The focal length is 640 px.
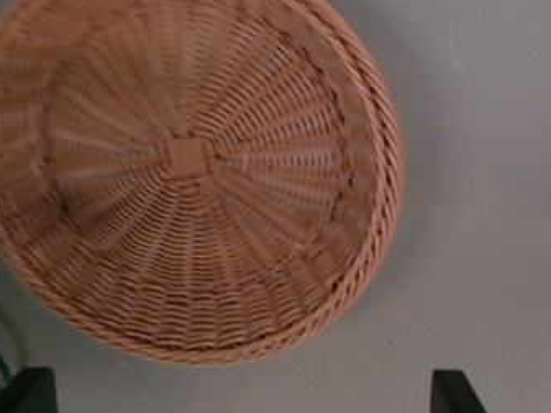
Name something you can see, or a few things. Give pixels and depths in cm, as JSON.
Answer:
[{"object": "bare basket", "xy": [187, 154], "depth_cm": 45.2}]

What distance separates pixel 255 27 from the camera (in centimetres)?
41.7

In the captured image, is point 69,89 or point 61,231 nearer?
point 69,89

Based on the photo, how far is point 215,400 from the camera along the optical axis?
0.544 metres

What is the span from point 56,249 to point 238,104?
0.576ft

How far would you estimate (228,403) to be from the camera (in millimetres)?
544

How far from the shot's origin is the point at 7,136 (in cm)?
44.3

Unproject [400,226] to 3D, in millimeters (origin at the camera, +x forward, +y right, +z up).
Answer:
(469, 93, -15)

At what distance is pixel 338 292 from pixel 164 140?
0.161 meters

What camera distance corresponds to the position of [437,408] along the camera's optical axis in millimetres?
140

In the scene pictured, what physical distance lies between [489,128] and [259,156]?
0.530 ft

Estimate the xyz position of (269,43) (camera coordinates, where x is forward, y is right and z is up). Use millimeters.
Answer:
(420, -4, 109)

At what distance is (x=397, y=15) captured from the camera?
416 millimetres

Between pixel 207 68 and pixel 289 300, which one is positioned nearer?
pixel 207 68

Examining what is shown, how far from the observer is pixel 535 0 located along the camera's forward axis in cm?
40.3

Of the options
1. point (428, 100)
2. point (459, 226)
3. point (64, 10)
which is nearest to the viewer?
point (64, 10)

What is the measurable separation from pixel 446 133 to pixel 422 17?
0.082 metres

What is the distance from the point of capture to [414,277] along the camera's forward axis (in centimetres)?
48.3
